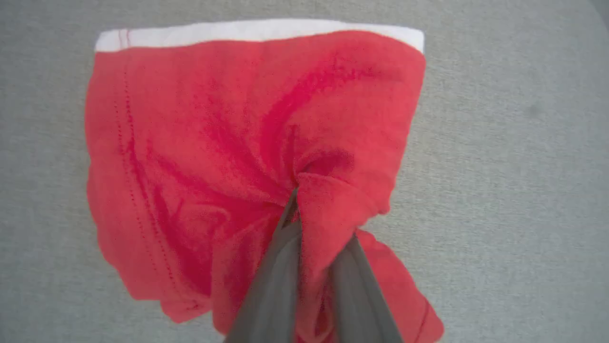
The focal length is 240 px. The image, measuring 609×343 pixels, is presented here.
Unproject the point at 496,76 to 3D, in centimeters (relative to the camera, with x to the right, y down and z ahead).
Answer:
(16.2, -7.9, 19.4)

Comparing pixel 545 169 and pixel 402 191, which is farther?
pixel 545 169

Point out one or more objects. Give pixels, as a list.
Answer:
- garment (199, 142)

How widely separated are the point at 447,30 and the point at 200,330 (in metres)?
0.284

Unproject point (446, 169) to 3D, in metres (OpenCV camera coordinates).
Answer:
(0.105, -0.001, 0.173)

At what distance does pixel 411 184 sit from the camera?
0.547ft

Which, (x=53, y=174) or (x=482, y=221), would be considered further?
(x=482, y=221)

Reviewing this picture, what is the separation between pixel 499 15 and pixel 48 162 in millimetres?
367

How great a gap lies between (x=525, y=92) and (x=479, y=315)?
0.187 m

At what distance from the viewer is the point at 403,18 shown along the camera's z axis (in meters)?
0.187

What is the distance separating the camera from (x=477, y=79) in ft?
0.624

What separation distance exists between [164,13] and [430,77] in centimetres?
19.8

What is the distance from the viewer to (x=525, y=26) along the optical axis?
0.642 ft

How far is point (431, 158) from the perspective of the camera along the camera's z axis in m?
0.172

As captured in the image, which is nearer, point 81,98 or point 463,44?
point 81,98

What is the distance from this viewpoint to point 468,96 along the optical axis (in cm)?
18.6

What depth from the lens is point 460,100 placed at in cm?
18.4

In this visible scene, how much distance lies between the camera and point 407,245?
160mm
